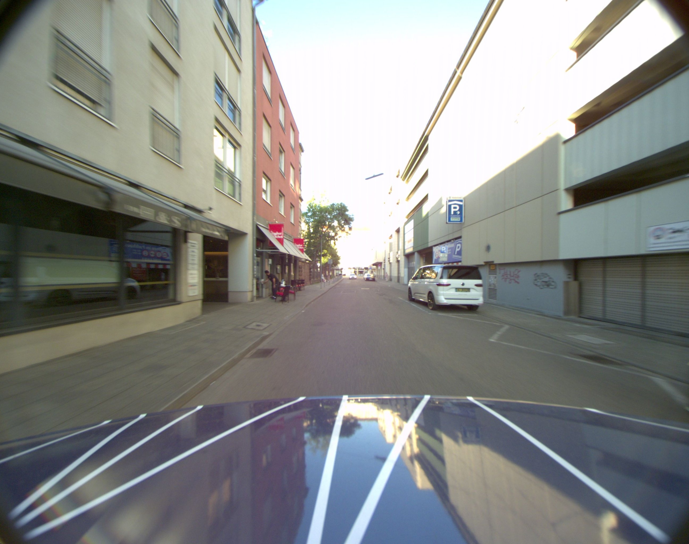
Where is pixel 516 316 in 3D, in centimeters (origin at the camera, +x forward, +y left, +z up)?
(913, -646, -158)

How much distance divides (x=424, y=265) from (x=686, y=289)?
854 inches

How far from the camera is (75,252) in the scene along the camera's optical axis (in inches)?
274

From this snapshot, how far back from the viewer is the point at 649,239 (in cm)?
574

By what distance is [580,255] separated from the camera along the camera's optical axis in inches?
294

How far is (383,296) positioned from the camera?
54.0 feet

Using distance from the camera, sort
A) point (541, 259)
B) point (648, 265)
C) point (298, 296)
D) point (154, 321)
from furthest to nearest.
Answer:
point (298, 296)
point (541, 259)
point (648, 265)
point (154, 321)

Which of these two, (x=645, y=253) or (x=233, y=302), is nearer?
(x=645, y=253)

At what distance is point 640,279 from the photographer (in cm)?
646

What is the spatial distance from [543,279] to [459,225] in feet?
25.1

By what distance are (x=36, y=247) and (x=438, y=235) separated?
21.0m

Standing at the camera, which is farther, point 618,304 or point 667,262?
point 618,304

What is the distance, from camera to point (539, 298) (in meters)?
9.38

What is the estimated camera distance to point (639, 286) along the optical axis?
6460 mm

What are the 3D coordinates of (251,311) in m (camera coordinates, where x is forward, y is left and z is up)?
(9.41, 3.69, -1.42)

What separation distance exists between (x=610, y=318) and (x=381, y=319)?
726 cm

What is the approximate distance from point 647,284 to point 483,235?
7.20 m

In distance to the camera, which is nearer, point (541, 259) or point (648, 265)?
point (648, 265)

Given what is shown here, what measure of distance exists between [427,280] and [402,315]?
237 cm

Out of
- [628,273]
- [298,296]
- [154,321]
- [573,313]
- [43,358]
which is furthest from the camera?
[298,296]

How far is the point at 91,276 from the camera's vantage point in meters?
4.37

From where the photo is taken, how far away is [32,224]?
6174 millimetres

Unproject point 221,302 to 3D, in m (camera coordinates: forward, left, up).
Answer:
(11.03, 5.67, -1.26)
